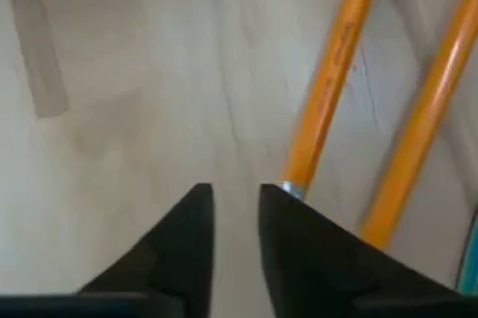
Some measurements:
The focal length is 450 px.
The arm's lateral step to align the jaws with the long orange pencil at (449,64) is 63 mm right.
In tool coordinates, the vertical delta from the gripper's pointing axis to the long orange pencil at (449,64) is 28 mm up.
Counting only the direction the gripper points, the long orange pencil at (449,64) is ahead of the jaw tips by 31 mm.
